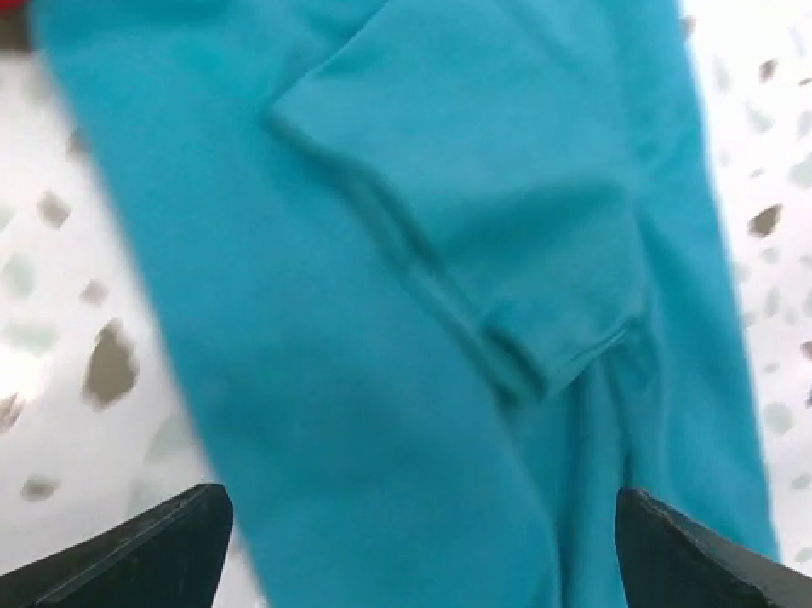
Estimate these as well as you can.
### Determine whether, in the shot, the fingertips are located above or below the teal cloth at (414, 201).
below

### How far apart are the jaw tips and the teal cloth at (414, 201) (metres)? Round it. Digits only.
0.12

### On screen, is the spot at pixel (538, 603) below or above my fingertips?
below

